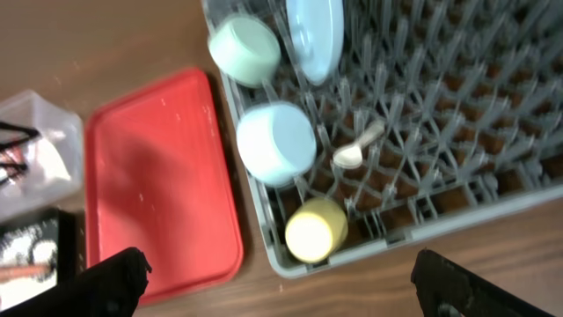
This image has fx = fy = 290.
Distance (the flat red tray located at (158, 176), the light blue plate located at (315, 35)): 0.374 m
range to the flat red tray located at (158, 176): 0.535 m
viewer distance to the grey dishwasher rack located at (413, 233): 0.329 m
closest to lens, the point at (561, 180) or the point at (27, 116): the point at (561, 180)
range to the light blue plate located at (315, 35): 0.451 m
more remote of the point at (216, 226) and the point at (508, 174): the point at (216, 226)
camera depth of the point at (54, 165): 0.583 m
